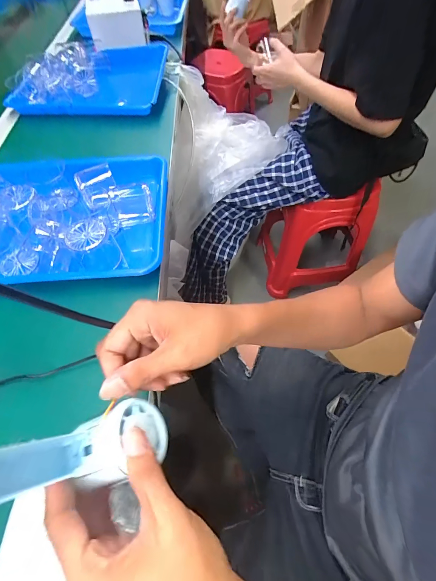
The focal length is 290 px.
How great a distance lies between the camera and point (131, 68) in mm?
733

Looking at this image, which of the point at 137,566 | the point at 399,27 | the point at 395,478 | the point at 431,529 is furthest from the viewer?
the point at 399,27

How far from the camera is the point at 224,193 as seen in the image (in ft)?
2.626

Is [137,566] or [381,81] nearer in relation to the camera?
[137,566]

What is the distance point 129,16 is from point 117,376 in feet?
2.786

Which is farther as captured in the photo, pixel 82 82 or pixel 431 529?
pixel 82 82

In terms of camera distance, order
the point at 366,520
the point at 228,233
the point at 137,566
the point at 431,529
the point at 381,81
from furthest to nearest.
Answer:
the point at 228,233 > the point at 381,81 > the point at 366,520 > the point at 431,529 > the point at 137,566

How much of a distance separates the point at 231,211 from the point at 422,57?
52.6 centimetres

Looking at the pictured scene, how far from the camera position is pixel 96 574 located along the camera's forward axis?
0.168 metres

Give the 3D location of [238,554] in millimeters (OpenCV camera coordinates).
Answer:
(34, 433, 471)

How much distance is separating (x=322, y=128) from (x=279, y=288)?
576 millimetres

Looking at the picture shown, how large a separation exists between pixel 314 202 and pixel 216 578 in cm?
83.6

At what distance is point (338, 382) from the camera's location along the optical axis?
1.582ft

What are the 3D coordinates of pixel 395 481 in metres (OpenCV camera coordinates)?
(0.183, 0.197, 0.297)

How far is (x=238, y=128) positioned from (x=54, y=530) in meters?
0.904

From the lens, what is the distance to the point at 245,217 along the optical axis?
2.987 ft

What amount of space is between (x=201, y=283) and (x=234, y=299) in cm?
43.7

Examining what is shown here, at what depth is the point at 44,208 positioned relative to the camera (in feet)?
1.404

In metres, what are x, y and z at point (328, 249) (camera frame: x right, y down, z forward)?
(0.516, -0.194, 1.347)

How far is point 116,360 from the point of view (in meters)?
0.244

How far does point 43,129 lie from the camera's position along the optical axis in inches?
26.72

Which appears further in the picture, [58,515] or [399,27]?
[399,27]

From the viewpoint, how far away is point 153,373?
0.233 metres
